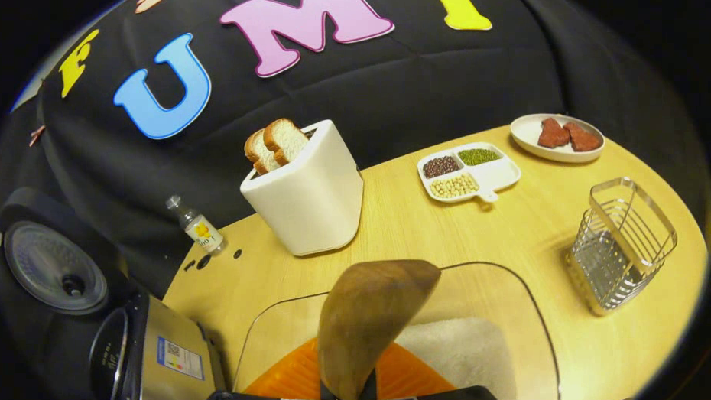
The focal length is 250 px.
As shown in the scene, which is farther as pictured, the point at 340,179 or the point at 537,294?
the point at 340,179

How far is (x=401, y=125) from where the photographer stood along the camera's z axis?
0.599 m

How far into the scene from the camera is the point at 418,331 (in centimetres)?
18.5

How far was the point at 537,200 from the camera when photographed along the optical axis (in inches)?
10.83

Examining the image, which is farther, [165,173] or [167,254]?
[167,254]

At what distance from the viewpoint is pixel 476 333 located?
0.166m

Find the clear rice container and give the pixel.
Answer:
[527, 313]

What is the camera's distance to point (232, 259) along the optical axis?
0.486 meters

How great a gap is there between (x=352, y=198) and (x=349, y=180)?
0.033 m

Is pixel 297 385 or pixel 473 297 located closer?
pixel 297 385

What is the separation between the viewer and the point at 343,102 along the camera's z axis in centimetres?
55.5

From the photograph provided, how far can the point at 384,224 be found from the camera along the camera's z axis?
37.4 cm

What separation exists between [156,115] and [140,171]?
222mm

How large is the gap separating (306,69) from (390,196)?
0.392 meters

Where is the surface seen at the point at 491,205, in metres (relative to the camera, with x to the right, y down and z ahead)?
(0.191, 0.003, 0.308)

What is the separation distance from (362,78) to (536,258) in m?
0.540

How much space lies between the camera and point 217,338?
0.296 m

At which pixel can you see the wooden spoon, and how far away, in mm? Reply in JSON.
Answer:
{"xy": [368, 321], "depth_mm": 84}

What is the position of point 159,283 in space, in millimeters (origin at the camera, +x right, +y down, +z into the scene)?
(-849, 378, 746)
